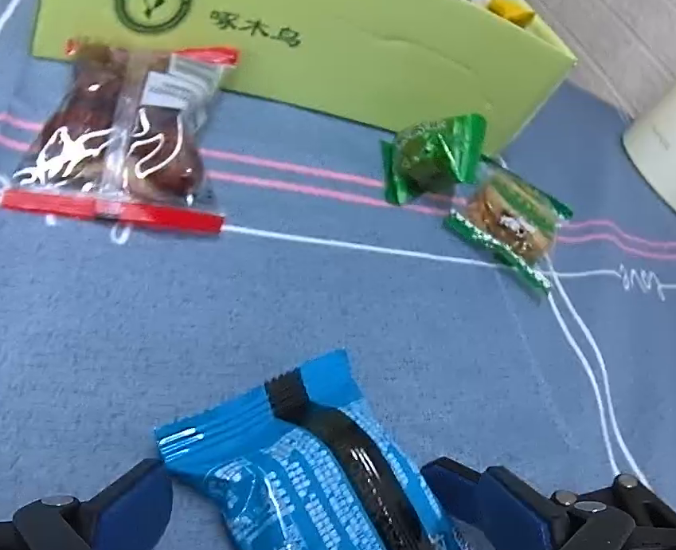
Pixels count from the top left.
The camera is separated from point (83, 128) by 7.8 inches.
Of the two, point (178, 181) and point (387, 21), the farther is point (387, 21).
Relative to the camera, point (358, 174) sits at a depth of 11.6 inches.
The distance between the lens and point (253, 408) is 6.6 inches.
